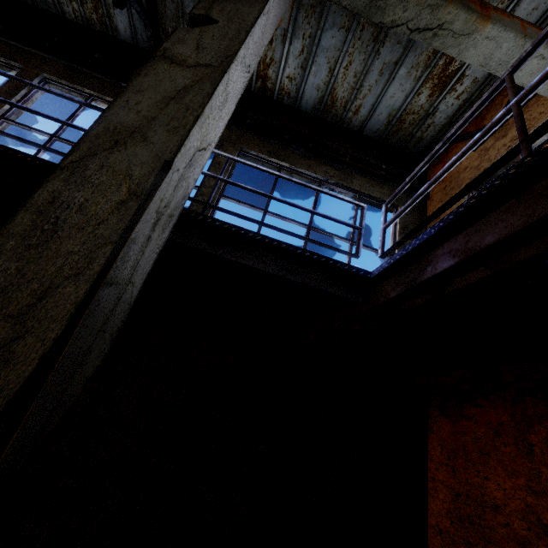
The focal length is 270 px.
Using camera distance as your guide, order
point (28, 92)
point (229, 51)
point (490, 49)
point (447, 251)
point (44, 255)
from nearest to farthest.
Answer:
point (44, 255)
point (447, 251)
point (229, 51)
point (490, 49)
point (28, 92)

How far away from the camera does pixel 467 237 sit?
4.74 feet

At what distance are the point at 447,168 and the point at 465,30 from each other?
344 cm

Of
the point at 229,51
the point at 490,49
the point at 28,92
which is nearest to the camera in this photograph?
the point at 229,51

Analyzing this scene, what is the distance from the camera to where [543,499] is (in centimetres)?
269

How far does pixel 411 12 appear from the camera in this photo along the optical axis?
11.6 feet

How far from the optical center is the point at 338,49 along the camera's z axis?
550cm

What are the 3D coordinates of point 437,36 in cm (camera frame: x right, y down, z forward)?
(220, -319, 368)

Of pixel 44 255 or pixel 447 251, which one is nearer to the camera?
pixel 44 255

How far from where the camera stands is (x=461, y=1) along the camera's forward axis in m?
3.43

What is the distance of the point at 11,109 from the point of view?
5.04 metres

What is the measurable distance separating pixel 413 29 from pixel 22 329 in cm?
521

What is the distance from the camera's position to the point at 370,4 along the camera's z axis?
3.57m

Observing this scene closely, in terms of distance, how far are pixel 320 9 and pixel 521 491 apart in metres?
7.69

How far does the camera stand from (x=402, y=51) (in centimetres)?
530

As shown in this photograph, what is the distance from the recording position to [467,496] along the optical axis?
338 centimetres

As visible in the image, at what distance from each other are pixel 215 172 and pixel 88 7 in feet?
15.7

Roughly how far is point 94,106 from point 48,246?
69.0 inches

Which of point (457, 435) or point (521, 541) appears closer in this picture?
point (521, 541)

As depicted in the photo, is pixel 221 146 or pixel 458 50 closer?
pixel 458 50

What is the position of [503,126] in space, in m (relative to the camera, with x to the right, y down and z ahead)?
(4.04, -2.60, 4.83)

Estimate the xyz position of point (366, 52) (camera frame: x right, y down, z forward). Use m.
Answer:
(1.83, -4.40, 5.45)

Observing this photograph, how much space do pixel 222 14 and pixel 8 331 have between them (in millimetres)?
2598
